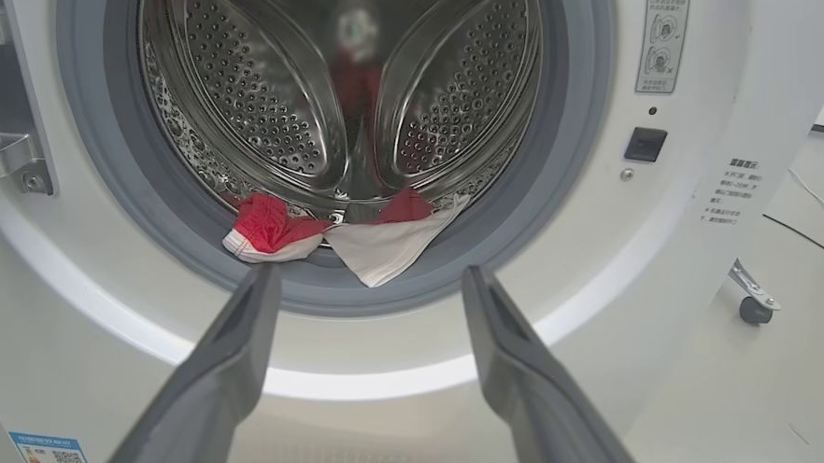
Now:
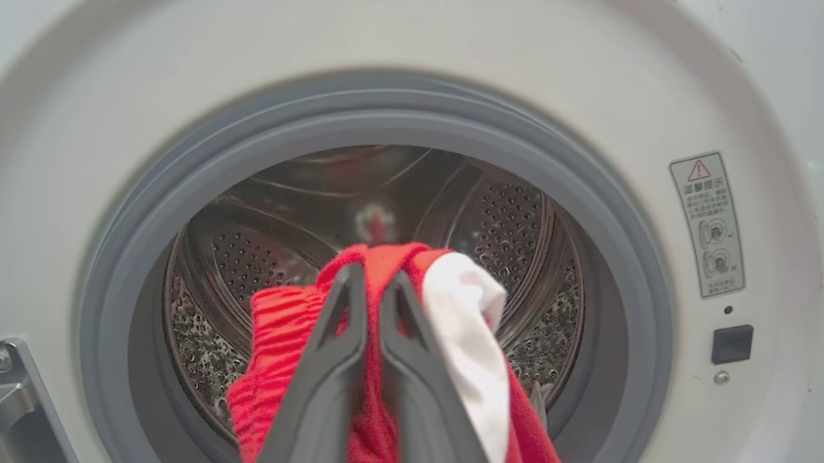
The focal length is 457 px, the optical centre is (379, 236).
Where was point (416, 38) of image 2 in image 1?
out of view
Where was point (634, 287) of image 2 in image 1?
[583, 62]
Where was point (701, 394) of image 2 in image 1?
[605, 186]
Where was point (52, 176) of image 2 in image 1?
out of view
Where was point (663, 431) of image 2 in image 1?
[565, 213]
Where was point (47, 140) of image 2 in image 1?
out of view
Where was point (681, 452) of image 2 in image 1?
[573, 236]
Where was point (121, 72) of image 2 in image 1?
out of view
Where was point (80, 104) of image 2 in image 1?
out of view
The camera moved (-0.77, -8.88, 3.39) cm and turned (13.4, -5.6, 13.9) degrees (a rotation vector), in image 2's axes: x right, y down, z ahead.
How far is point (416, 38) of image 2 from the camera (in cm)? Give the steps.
Match in image 1: out of view, so can't triangulate
Depth by eye ≈ 18.1 cm
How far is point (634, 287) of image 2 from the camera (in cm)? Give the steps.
Match in image 1: (583, 62)
Lens distortion: small
With the camera's turn undone = (583, 62) rotated by (-13.4, 5.6, -13.9) degrees = (587, 124)
Parallax in y = 124 − 287 = -163 px
Pixels from centre = 124 − 236 = -112 px
Depth = (focal length × move down − pixels from centre × move ahead) / parallax = (457 × (-8.88) − (-112) × 3.39) / (-163) = (-4058.16 − (-379.68)) / (-163) = -3678.48 / (-163) = 22.6 cm
